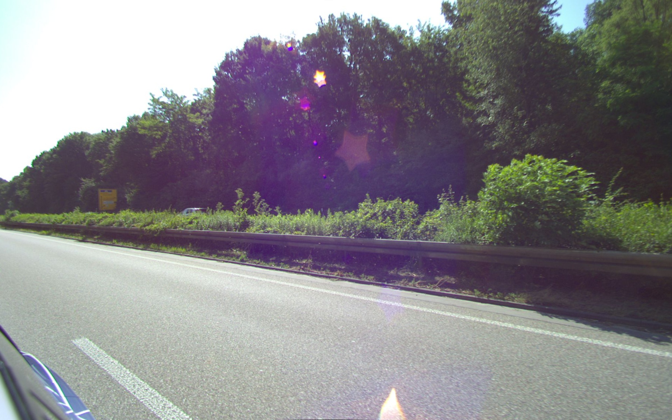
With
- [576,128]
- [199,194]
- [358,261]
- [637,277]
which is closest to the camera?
[637,277]

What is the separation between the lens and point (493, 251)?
5.94 metres

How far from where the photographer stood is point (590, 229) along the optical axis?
18.1 ft

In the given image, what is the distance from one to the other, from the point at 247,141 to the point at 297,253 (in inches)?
1495

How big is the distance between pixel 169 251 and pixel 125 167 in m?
52.5

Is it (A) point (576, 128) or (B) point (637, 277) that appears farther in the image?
(A) point (576, 128)

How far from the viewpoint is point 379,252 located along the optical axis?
24.4 ft

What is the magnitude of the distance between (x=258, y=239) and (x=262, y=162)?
29.0 meters

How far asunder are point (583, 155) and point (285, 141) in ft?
103

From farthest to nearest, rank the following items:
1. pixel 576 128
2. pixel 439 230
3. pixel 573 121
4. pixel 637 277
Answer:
pixel 573 121 > pixel 576 128 > pixel 439 230 > pixel 637 277

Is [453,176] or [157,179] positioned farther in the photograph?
[157,179]

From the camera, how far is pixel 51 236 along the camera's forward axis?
25.6m

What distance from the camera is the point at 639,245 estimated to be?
4.88 metres

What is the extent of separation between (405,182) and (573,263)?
21.3 metres

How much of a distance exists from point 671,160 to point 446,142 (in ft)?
37.4

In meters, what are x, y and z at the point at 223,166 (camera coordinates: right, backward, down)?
(-16.41, -53.45, -6.31)

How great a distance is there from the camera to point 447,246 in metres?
6.45

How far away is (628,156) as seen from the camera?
18276 millimetres

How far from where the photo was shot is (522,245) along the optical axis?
5.89 meters

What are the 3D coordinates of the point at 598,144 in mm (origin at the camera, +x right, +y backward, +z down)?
(14405, -18796, -3394)

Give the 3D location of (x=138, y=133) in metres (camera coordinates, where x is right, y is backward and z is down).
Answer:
(-29.79, -54.15, -11.42)

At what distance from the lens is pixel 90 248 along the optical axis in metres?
16.1

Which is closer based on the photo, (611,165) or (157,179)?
(611,165)
